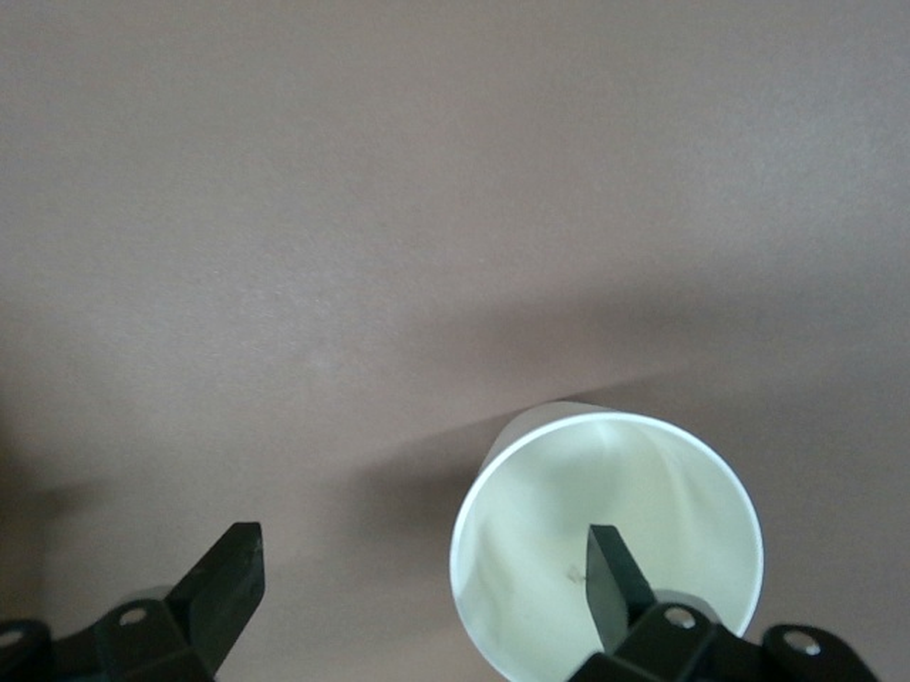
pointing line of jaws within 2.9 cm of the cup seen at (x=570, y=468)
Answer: no
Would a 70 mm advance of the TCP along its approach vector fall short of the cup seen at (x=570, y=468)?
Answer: no
